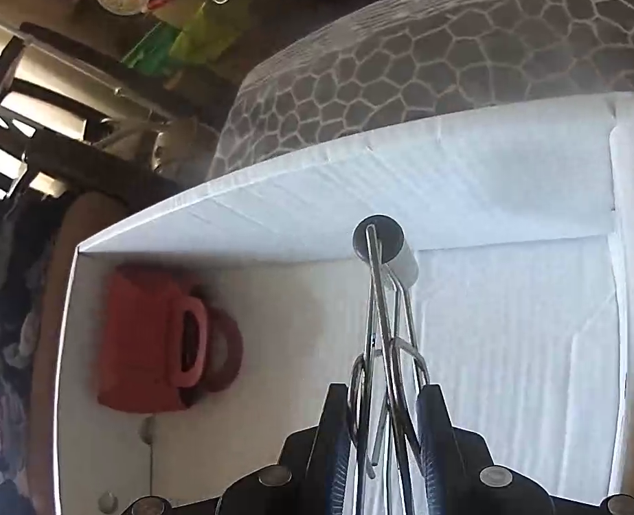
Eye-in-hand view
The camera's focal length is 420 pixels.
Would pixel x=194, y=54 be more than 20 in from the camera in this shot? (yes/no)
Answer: Yes
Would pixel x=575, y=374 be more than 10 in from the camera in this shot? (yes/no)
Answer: No
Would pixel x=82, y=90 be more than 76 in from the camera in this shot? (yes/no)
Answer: No
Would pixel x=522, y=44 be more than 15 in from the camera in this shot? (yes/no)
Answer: No
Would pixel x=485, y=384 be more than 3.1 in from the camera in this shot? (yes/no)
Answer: Yes
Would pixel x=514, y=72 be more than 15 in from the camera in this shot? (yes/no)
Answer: No
